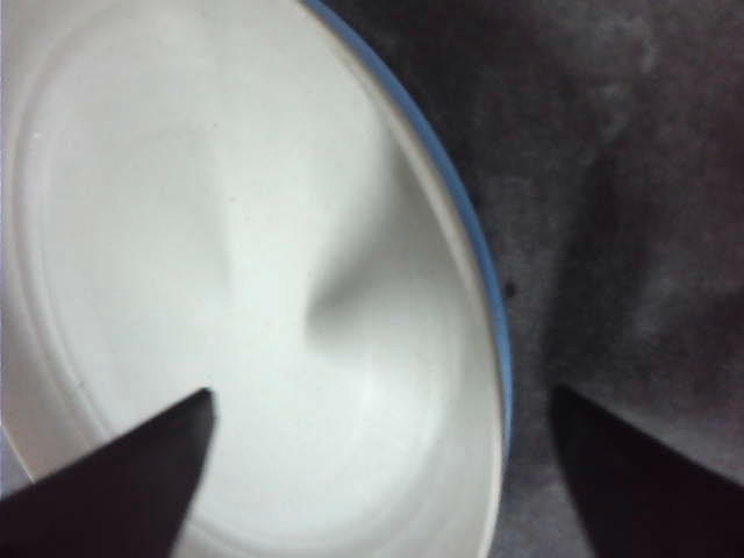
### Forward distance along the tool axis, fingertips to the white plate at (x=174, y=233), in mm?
55 millimeters

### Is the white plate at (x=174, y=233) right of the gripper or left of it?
Left

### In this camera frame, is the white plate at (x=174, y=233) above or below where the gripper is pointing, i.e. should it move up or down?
Up

